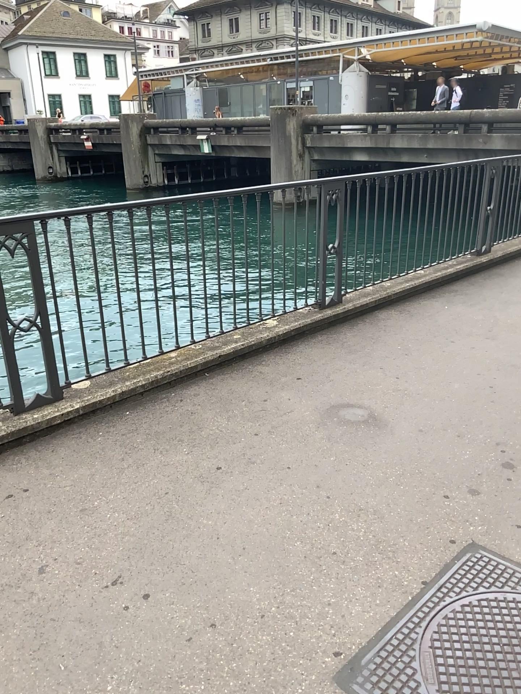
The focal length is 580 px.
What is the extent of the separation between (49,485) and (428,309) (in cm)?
347

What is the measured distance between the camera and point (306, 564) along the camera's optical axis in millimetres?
2137

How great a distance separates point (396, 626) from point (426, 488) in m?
0.81

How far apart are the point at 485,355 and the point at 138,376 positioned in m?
2.36

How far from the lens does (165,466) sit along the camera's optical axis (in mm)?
2764

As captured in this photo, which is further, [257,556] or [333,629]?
[257,556]

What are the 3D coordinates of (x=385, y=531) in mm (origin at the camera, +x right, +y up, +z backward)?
(500, -763, -2295)

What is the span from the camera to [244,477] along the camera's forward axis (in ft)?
8.74

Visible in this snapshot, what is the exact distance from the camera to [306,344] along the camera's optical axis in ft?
14.0

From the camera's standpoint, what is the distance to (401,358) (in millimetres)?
3994

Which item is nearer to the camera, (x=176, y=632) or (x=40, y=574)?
(x=176, y=632)

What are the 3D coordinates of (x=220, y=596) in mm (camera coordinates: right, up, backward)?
(-136, -887, -1993)

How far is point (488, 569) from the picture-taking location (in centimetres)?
207

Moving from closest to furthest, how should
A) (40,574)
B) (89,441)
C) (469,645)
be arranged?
(469,645), (40,574), (89,441)

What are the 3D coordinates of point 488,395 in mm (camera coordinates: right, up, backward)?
(1354, -334, -3418)

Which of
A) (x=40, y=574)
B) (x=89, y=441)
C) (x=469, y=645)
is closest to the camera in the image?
(x=469, y=645)

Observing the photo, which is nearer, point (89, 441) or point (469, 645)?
point (469, 645)

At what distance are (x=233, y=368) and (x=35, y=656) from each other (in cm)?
228

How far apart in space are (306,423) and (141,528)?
114 centimetres

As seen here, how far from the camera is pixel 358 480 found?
2631 mm

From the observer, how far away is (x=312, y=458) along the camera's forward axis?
9.22ft

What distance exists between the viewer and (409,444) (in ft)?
9.55

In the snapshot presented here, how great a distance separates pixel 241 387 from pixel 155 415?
59 centimetres
